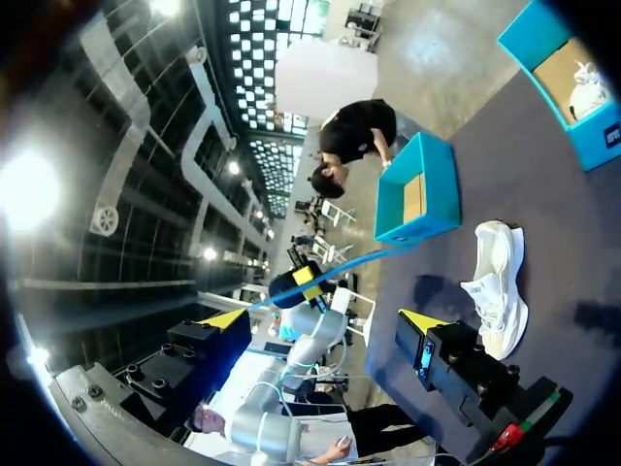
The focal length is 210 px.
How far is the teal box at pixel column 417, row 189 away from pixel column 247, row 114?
roughly 730.4 cm

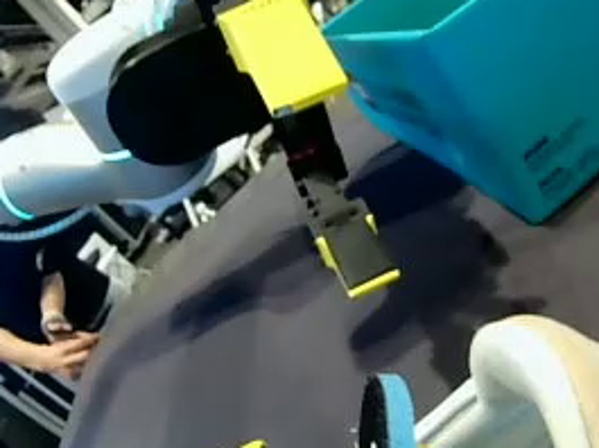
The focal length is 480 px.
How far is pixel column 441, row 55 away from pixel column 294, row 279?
roughly 27.4 cm

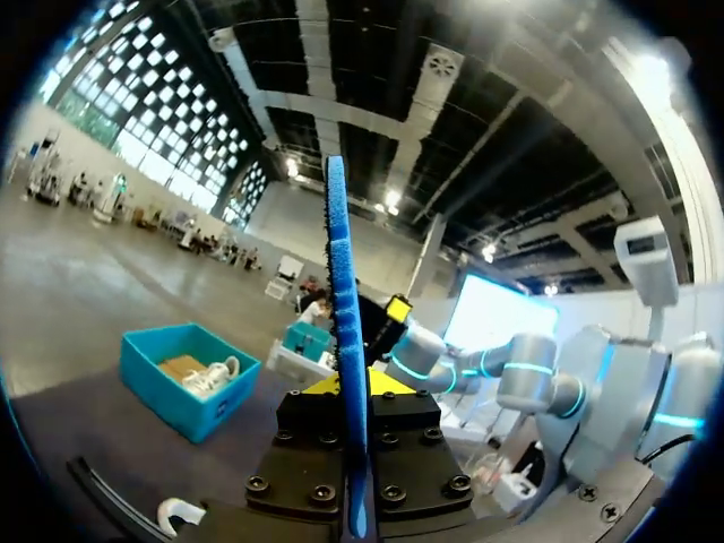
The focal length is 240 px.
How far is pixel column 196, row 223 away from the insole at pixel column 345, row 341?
roughly 938.3 cm

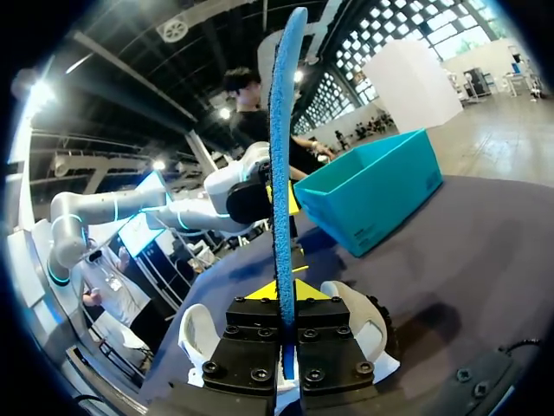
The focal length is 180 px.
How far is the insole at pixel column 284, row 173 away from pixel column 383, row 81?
roughly 631.5 cm

